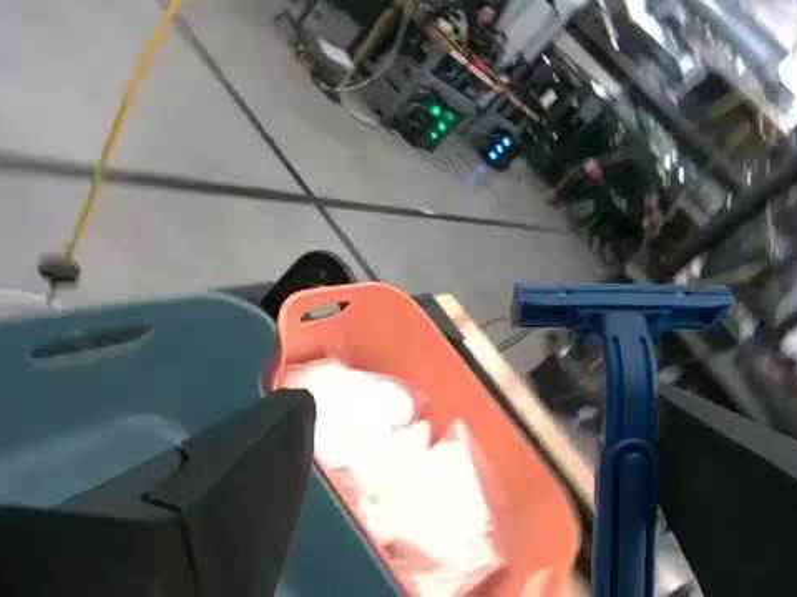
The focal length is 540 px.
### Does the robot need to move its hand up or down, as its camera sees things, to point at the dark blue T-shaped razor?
up

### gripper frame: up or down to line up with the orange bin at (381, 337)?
down

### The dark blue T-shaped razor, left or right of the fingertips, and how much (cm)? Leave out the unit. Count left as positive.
-3.0

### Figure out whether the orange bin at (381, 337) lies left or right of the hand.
left

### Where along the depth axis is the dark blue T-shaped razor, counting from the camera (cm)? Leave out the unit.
10.8

